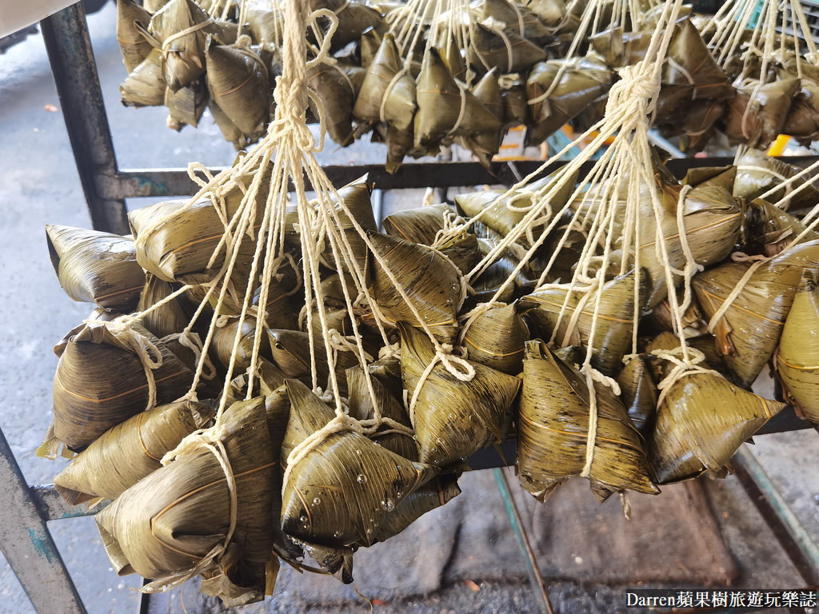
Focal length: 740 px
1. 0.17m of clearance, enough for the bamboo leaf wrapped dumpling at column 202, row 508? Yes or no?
yes
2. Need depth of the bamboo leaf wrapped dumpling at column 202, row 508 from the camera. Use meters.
0.345m
